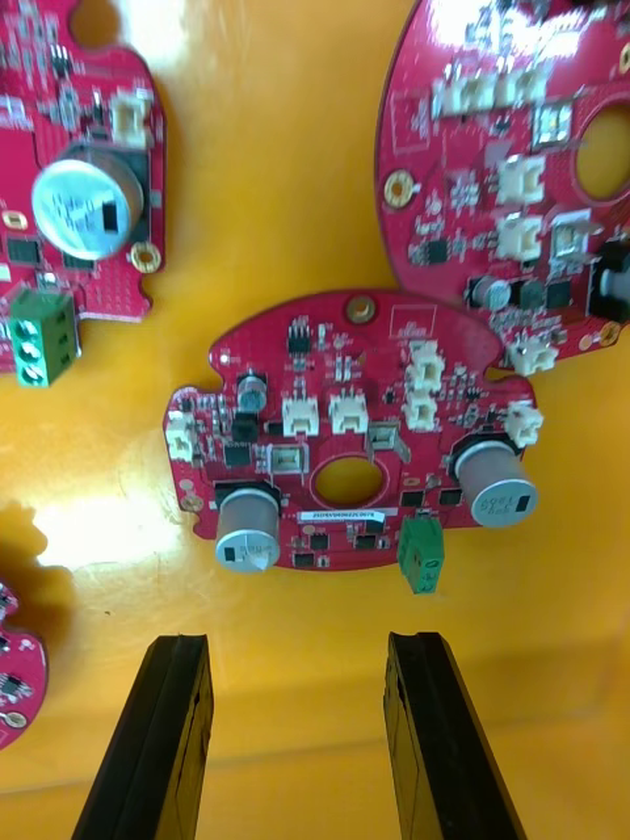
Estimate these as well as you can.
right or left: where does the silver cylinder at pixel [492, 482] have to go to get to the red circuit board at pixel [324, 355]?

left

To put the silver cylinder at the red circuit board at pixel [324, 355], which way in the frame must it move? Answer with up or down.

up

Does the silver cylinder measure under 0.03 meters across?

yep

